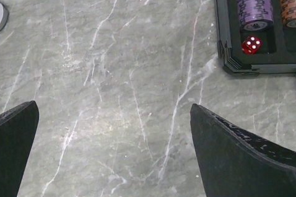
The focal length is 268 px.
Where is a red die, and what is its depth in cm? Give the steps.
Pixel: (250, 44)
Edges: (243, 52), (258, 38)
Size in the image = sqrt((258 - 243)^2 + (52 - 38)^2) = 21 px
Actual size ≈ 2.4 cm
Distance from the camera = focal length * actual size / size in the image = 268 * 2.4 / 21 = 30.6 cm
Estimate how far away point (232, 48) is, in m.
0.32
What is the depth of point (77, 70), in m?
0.39
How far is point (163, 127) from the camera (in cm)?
35.9
